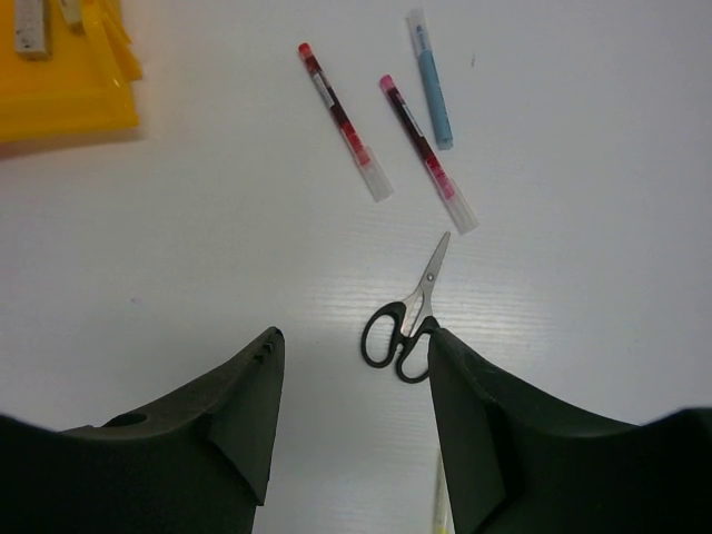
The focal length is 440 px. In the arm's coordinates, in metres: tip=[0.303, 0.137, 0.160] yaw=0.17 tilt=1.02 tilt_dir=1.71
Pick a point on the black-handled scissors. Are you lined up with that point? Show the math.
Black-handled scissors: pixel (402, 310)
Where the gripper would land if lowered vertically: (348, 343)
Offset right in the picture ≈ 0.040 m
Offset up in the picture ≈ 0.024 m
Picture right, in the arm's axes = (cos(yaw), sin(yaw)) = (cos(0.17), sin(0.17)) = (0.986, 0.169)
Picture up, in the arm's axes = (-sin(yaw), cos(yaw)) = (-0.169, 0.986)
Move = offset right × picture right + offset up × picture up = 0.040 × (0.986, 0.169) + 0.024 × (-0.169, 0.986) = (0.035, 0.030) m
Target = tip + move = (0.303, 0.137) + (0.035, 0.030) = (0.338, 0.167) m
Distance to move = √(0.035² + 0.030²) = 0.046 m
Lined up (within 0.02 m)? 0.046 ≥ 0.02, so no
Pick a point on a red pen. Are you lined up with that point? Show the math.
Red pen: pixel (367, 164)
Where the gripper would land if lowered vertically: (348, 343)
Offset right in the picture ≈ 0.015 m
Offset up in the picture ≈ 0.136 m
Picture right, in the arm's axes = (cos(yaw), sin(yaw)) = (cos(0.17), sin(0.17)) = (0.986, 0.169)
Picture up, in the arm's axes = (-sin(yaw), cos(yaw)) = (-0.169, 0.986)
Move = offset right × picture right + offset up × picture up = 0.015 × (0.986, 0.169) + 0.136 × (-0.169, 0.986) = (-0.008, 0.137) m
Target = tip + move = (0.303, 0.137) + (-0.008, 0.137) = (0.295, 0.274) m
Distance to move = √((-0.008)² + 0.137²) = 0.137 m
Lined up (within 0.02 m)? 0.137 ≥ 0.02, so no
